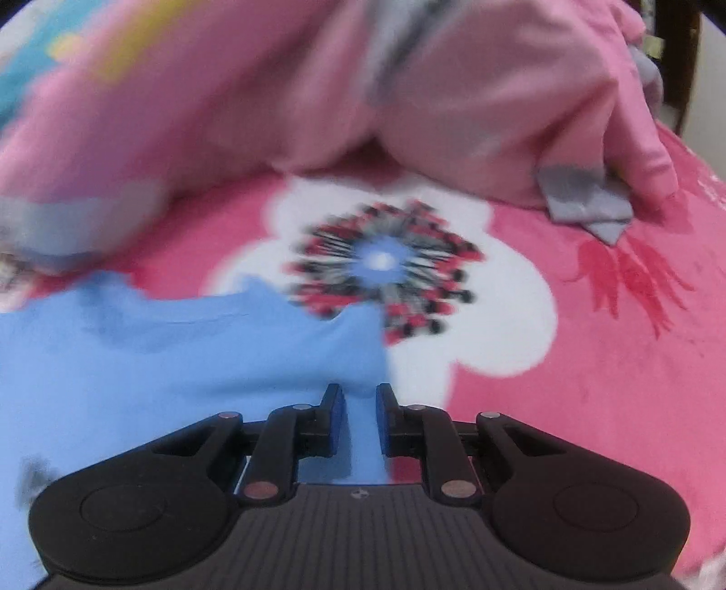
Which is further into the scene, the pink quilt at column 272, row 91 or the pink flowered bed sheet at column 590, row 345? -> Looks like the pink quilt.
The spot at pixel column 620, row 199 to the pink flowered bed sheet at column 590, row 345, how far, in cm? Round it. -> Close to 16cm.
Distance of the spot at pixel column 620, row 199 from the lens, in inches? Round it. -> The camera is 9in from the spot at pixel column 620, row 199.
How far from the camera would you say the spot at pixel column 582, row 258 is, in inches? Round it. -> Roughly 8in.
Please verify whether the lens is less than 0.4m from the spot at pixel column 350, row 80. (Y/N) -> Y
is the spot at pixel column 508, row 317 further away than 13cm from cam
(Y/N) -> Y
